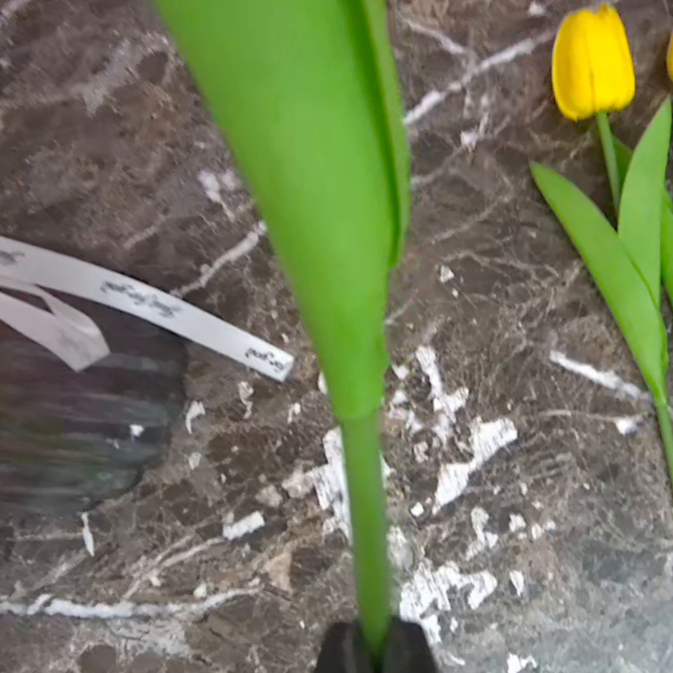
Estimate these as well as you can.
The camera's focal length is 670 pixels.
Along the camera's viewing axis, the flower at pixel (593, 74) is 29.2 cm out.
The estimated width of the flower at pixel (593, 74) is 3.3 cm.
